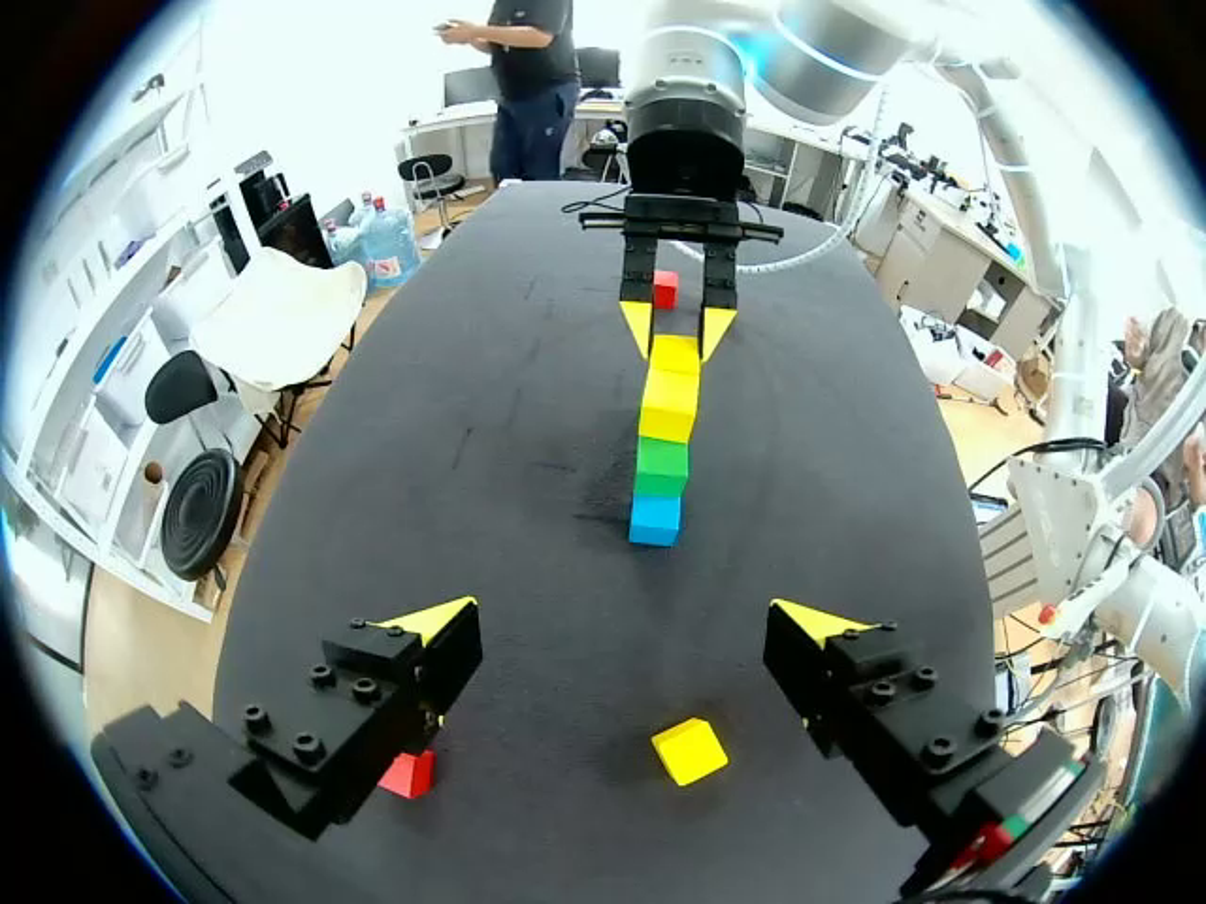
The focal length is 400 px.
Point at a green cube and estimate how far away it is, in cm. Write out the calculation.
Location: (664, 469)
Edge pixels: (661, 496), (664, 442)
Span in the image = √((664 - 661)² + (496 - 442)²) = 54 px
Real span ≈ 3.4 cm
Distance from the camera = focal length · real span / span in the image = 400 · 3.4 / 54 = 25.2 cm
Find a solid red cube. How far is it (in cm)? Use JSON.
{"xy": [407, 771], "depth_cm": 14.9}
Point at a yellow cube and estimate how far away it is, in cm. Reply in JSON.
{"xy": [688, 748], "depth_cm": 17.3}
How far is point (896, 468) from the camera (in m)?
0.315
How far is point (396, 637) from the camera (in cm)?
6.9
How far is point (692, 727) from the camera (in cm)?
18.1
